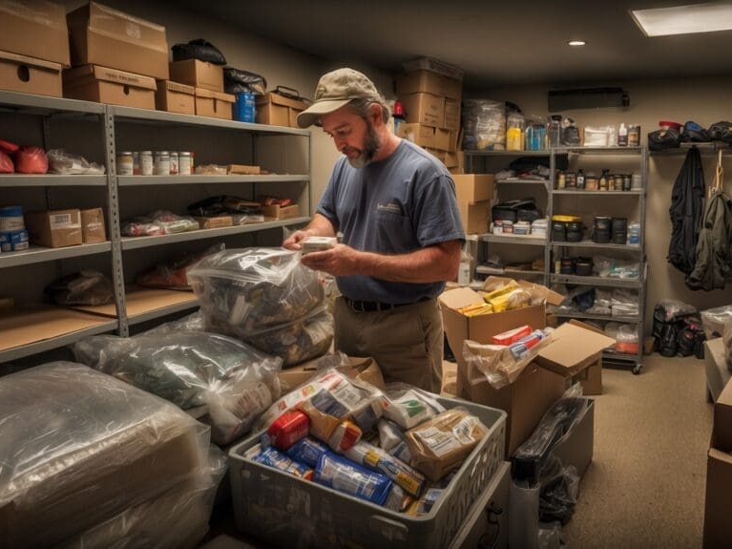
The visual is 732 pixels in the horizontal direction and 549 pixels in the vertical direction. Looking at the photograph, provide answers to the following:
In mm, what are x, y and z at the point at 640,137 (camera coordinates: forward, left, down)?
(4917, -2440, -1212)

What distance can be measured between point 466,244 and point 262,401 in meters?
3.74

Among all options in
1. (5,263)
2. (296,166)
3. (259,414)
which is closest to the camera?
(259,414)

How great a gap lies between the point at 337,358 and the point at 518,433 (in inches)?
35.6

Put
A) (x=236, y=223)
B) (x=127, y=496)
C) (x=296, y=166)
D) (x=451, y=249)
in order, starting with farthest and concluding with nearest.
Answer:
(x=296, y=166) → (x=236, y=223) → (x=451, y=249) → (x=127, y=496)

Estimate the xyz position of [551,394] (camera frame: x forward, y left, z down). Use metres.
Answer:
(2.41, -0.80, 0.52)

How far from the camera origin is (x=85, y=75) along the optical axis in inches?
88.7

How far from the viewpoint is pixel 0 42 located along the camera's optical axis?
1.89 metres

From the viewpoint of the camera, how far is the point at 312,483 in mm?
1092

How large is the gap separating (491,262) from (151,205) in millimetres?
3294

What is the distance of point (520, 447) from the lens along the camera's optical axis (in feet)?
7.03

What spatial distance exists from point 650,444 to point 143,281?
2870 mm

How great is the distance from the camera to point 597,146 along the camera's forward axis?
4530 millimetres

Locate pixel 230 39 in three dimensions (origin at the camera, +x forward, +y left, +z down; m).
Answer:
(3.30, 0.77, -1.34)

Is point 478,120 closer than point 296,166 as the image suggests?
No

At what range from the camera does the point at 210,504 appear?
119 cm

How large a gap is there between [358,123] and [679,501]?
7.34ft

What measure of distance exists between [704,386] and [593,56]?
252 cm

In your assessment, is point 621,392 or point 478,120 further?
point 478,120

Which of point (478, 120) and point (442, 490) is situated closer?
point (442, 490)

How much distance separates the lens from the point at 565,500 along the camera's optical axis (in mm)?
2312

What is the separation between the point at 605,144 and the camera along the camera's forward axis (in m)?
4.56

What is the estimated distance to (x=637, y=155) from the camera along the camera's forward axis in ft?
16.3
